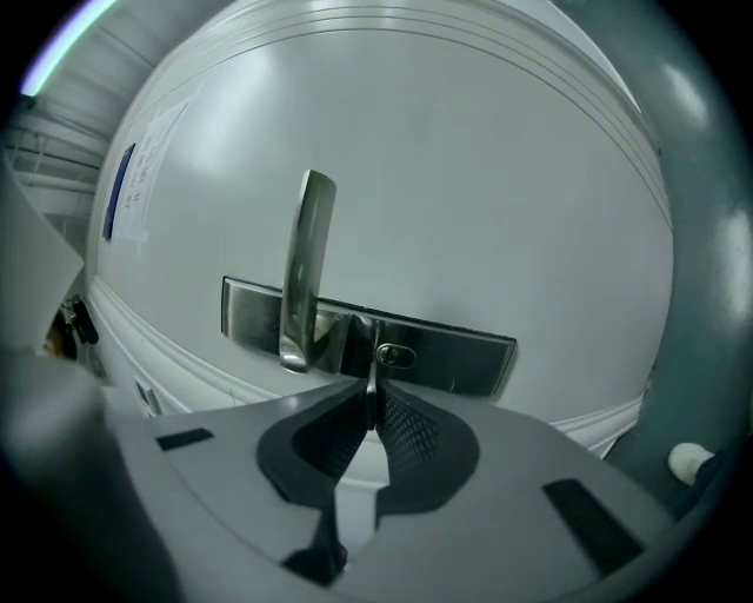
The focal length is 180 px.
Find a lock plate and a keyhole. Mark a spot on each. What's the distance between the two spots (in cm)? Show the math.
Lock plate: at (471, 359), depth ~ 16.3 cm
Keyhole: at (394, 355), depth ~ 16.0 cm
Difference in the image plane ~ 8.0 cm
Depth difference = 16.3 - 16.0 = 0.3 cm
Total distance = sqrt(difference in the image plane**2 + depth difference**2) = sqrt(8.0**2 + 0.3**2) = 8.0 cm
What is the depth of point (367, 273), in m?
0.164
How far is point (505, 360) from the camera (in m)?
0.168
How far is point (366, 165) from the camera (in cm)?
15.0
